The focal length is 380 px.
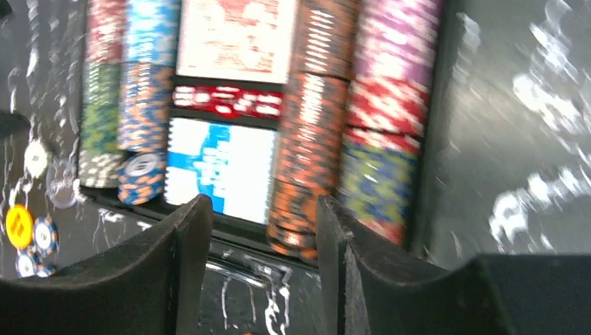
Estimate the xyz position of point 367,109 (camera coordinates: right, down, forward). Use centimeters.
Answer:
(3.9, -3.2, 20.9)

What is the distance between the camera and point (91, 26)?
0.295m

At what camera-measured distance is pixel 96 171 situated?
0.304 meters

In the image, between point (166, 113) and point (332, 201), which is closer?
point (332, 201)

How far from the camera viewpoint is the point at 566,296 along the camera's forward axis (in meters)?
0.033

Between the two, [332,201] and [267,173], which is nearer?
[332,201]

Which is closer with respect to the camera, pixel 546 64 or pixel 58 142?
pixel 546 64

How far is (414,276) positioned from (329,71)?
0.169 meters

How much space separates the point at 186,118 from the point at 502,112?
0.708 ft

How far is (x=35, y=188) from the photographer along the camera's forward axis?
0.413 m

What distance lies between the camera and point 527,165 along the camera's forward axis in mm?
220

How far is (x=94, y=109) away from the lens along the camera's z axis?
0.980ft

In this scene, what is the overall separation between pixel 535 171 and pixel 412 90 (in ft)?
0.285

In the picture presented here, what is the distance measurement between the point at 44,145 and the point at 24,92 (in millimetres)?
71

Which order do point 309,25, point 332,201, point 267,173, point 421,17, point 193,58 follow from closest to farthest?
point 332,201 < point 421,17 < point 309,25 < point 267,173 < point 193,58

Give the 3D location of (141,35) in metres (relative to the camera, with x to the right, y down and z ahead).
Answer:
(-0.115, -0.099, 0.274)

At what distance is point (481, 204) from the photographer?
0.759 ft

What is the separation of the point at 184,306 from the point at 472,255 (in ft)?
0.628

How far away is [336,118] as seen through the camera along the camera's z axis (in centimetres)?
22.7

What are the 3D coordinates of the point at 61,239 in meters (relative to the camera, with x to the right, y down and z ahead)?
(-0.253, 0.078, 0.399)

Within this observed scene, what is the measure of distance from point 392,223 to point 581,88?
126mm

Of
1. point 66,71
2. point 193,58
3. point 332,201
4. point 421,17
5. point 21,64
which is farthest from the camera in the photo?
point 21,64

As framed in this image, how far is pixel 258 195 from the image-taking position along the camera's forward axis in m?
0.262
